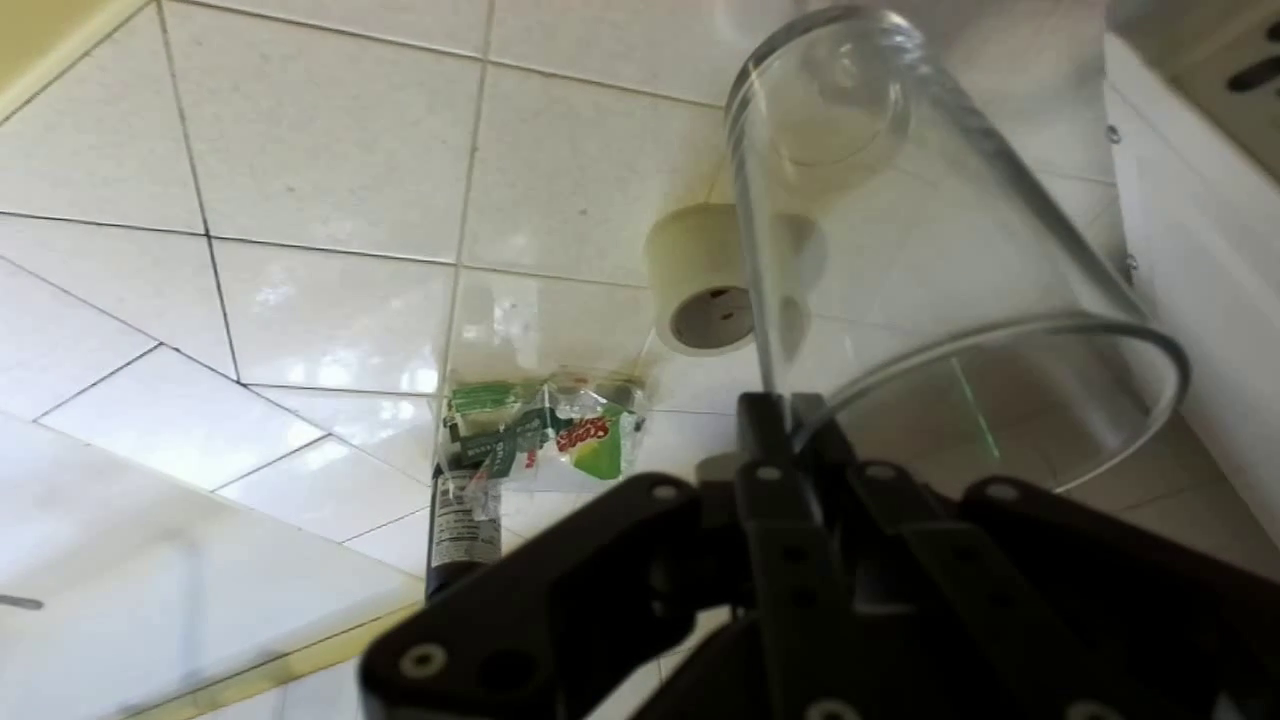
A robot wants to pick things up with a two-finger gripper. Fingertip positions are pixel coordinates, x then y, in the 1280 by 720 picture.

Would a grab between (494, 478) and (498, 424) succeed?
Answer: No

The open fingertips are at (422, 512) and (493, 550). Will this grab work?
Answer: No

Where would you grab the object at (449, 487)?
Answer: [[404, 541], [514, 522]]

